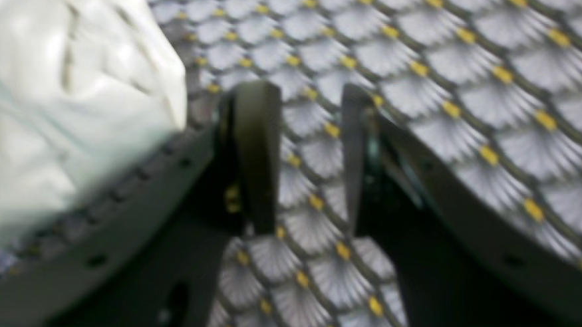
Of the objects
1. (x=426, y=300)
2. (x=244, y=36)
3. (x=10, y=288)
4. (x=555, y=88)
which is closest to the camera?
(x=10, y=288)

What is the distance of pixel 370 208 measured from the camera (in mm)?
94

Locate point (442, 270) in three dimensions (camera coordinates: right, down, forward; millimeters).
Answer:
(29, 20, 69)

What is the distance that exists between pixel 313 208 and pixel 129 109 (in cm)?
12.2

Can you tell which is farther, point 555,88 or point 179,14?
point 179,14

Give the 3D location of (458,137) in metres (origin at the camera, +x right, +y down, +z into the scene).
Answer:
(0.078, -0.012, 0.166)

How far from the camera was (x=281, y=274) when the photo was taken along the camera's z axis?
196 mm

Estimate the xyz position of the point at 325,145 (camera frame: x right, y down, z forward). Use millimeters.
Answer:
(19, -10, 197)

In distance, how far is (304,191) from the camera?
0.198 metres

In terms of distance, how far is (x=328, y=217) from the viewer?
0.189 m

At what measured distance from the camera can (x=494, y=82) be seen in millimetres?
163

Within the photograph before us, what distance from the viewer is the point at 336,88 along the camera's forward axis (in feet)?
0.656

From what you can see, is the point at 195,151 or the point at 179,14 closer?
the point at 195,151

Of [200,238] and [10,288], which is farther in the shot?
[200,238]

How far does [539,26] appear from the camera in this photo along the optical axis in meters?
0.158

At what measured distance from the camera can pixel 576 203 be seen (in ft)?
0.462

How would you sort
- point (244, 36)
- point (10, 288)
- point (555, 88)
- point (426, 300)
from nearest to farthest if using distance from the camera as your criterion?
point (10, 288) < point (426, 300) < point (555, 88) < point (244, 36)

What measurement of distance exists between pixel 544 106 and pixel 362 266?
0.109 m

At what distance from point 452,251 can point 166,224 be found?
52 mm

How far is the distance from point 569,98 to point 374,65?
0.293 feet

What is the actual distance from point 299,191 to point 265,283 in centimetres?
5.2

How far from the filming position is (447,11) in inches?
7.05

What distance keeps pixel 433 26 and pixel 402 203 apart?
0.448 ft
